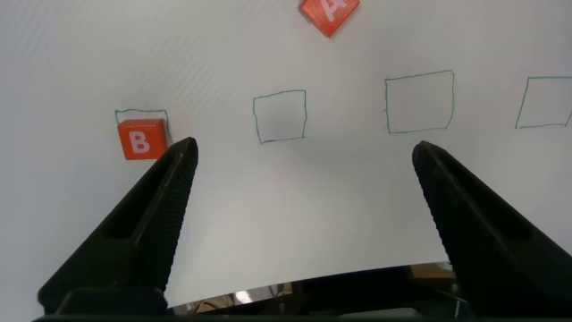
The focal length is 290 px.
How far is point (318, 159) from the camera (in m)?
0.257
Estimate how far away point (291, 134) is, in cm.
24.5
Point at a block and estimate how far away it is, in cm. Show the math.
Position in the image: (141, 132)
Endpoints: (120, 140), (165, 137)
Size in pixels = √((165 − 120)² + (140 − 137)²) = 45 px
Actual size ≈ 3.3 cm
Depth = focal length × actual size / size in pixels = 290 × 3.3 / 45 = 21.3 cm
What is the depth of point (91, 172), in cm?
24.6
